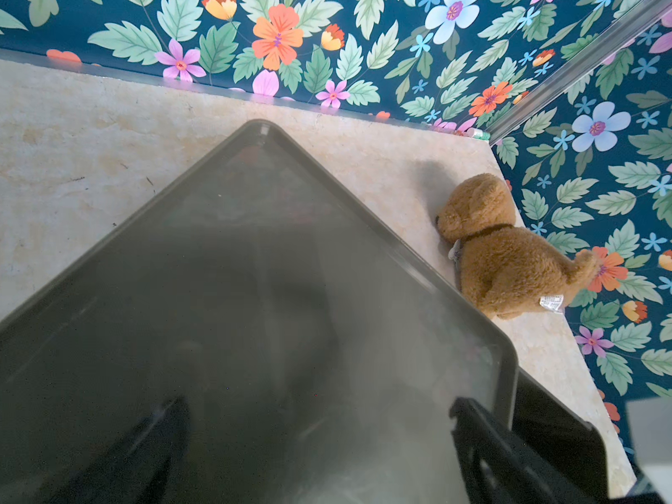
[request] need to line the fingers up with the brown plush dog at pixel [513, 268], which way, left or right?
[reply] Hmm, right.
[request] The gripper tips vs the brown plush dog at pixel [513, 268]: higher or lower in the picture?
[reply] The gripper tips are lower in the picture.
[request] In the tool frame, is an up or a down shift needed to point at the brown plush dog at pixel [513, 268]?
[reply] Shift down.
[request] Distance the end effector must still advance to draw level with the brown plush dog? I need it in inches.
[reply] It's 11.3 inches.
